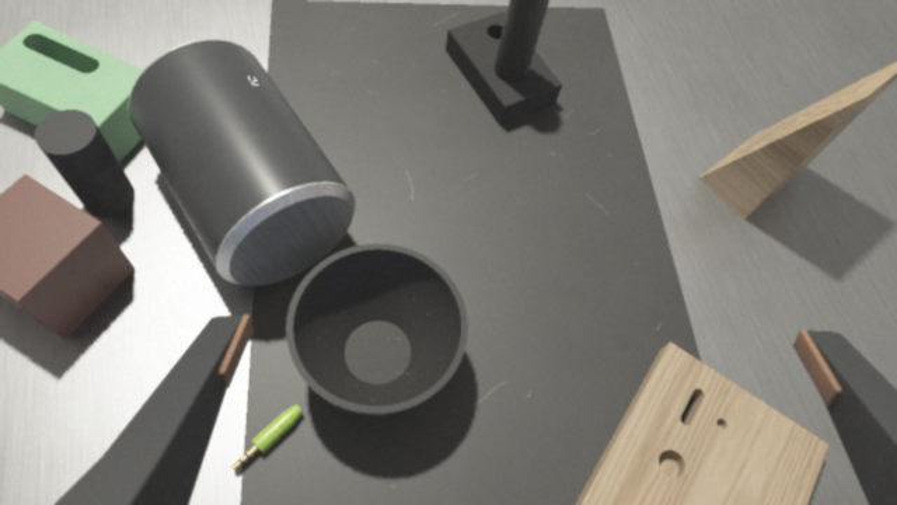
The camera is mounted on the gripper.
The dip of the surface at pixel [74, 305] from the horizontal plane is 90 deg.
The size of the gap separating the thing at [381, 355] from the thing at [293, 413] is 0.7 in.
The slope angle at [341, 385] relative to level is 55 deg.
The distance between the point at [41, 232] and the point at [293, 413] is 5.5 in.
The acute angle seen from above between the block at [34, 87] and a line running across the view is 25 deg.
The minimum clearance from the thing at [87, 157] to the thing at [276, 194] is 0.6 in.
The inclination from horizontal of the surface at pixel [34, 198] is 0 deg.
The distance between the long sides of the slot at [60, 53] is 0.5 in.
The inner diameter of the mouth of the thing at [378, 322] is 3.0 in.
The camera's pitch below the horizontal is 61 deg.
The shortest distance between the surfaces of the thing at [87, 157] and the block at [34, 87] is 0.3 in.
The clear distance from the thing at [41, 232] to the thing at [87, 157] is 0.4 in.
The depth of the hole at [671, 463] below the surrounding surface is 0.3 in.
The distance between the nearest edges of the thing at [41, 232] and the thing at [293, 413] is 4.2 in.
